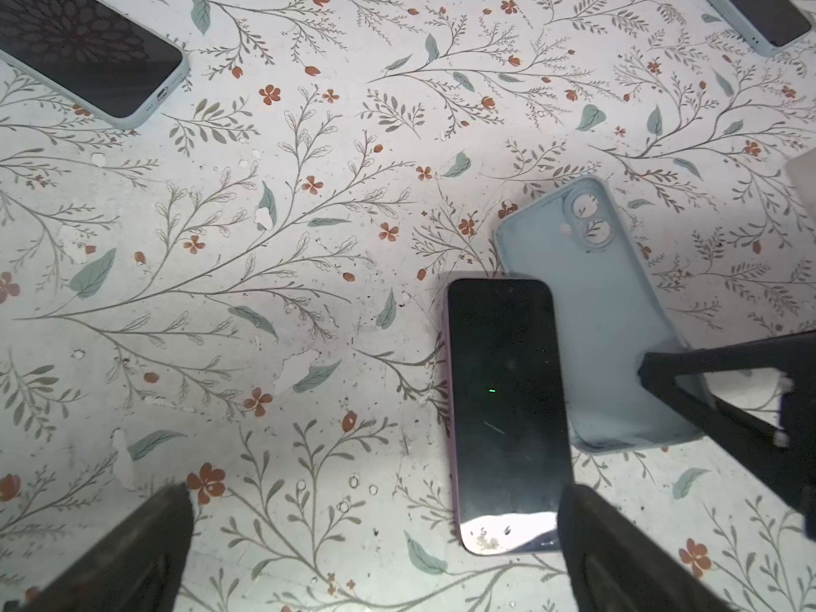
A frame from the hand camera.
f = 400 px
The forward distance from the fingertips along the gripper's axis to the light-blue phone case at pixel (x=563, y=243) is 17.8 centimeters.
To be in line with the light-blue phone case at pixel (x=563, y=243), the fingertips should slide 11.9 centimeters right.
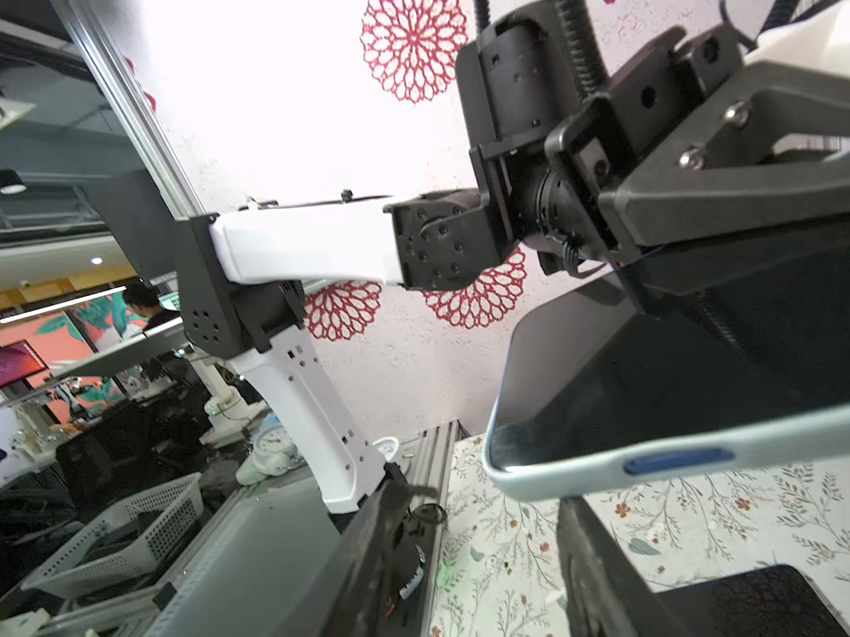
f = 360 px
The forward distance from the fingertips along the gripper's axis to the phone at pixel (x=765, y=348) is 0.9 centimeters.
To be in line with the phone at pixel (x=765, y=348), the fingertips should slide 6.7 centimeters right.
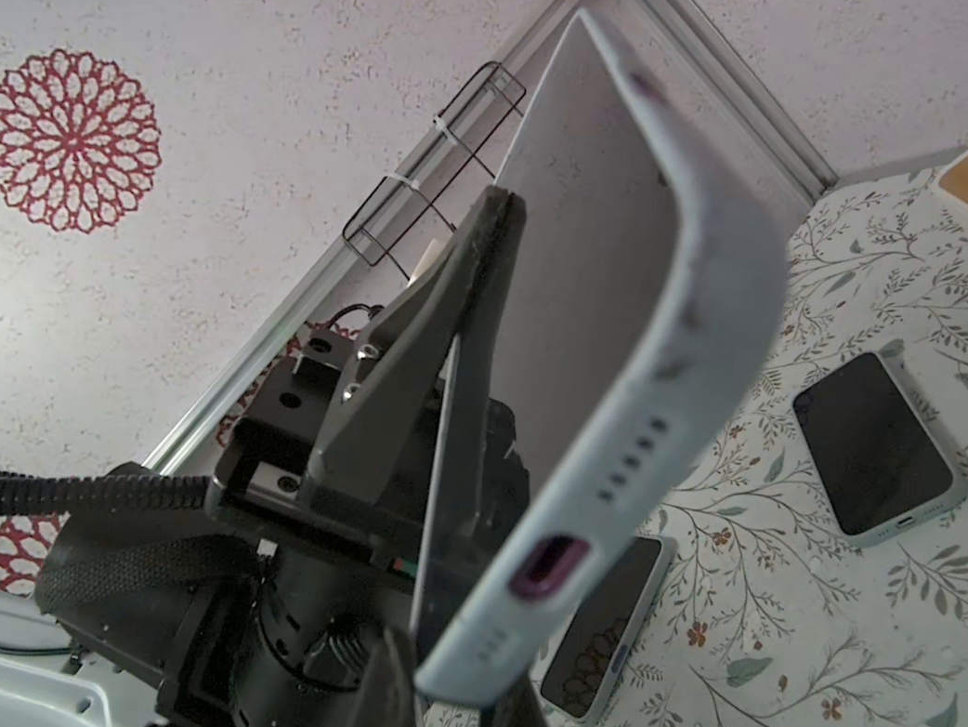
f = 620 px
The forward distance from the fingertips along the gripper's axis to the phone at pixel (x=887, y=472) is 25.8 centimeters.
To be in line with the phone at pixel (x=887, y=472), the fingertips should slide 27.7 centimeters right.
